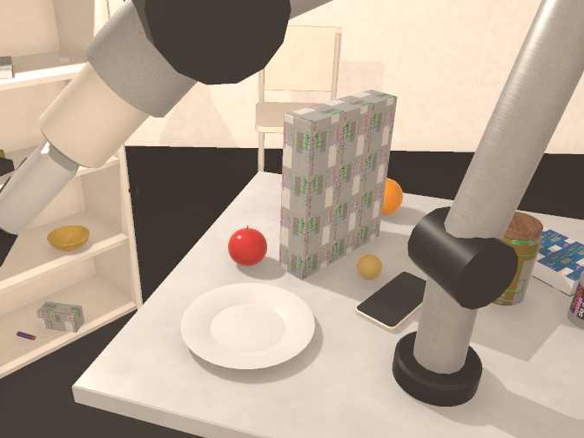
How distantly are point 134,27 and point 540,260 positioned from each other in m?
0.794

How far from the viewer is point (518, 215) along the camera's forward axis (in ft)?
2.690

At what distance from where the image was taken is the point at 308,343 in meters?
0.745

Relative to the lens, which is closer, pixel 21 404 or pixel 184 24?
pixel 184 24

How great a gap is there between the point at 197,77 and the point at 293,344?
1.605 feet

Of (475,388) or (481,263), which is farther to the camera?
(475,388)

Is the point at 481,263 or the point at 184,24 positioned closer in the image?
the point at 184,24

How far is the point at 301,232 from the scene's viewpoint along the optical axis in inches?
33.06

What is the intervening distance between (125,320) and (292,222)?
1.336 m

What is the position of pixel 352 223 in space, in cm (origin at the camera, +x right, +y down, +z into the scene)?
(10.4, 0.8, 92.8)

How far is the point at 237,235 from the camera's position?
884 mm

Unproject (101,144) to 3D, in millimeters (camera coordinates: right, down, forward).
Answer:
(-121, -47, 344)

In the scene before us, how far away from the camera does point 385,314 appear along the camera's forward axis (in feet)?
2.607

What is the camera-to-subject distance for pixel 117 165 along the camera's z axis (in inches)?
69.97

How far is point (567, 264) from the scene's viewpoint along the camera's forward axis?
0.895 metres

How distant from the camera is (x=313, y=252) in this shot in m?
0.872

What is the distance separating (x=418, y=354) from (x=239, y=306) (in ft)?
0.891
